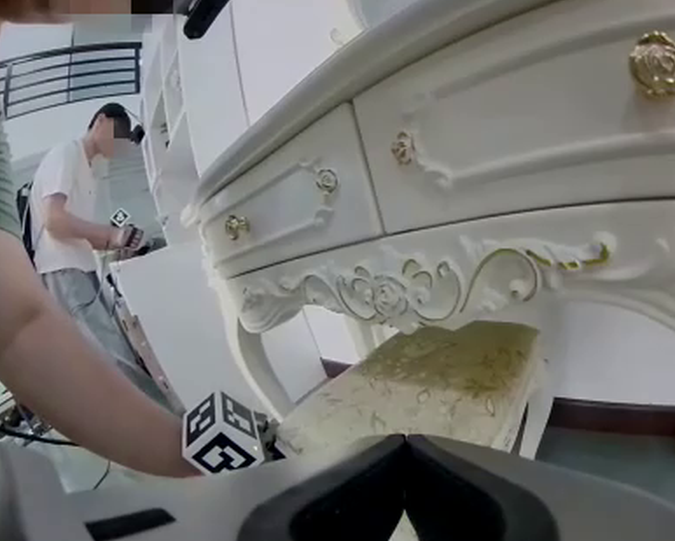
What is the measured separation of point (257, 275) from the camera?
37.6cm

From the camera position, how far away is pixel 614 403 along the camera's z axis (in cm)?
35.8

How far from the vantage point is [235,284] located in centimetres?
42.7

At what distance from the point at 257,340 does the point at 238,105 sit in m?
1.01

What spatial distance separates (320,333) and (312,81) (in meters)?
1.07

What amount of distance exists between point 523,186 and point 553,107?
4.9 centimetres

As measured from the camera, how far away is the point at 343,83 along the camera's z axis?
19.7 cm

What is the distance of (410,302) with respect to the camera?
212 millimetres

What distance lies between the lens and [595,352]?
0.40 metres

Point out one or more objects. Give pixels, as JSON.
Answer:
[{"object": "stool", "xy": [424, 384]}]

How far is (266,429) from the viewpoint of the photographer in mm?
322

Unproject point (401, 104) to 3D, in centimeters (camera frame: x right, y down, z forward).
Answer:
(4.1, -12.2, 17.7)

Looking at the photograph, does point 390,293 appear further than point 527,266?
Yes

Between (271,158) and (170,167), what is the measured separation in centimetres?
149.1

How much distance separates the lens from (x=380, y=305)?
236 mm

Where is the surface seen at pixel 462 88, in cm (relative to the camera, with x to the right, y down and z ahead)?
(7.2, -11.9, 14.2)

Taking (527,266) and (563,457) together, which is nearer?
(527,266)

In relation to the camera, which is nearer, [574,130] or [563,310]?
[574,130]
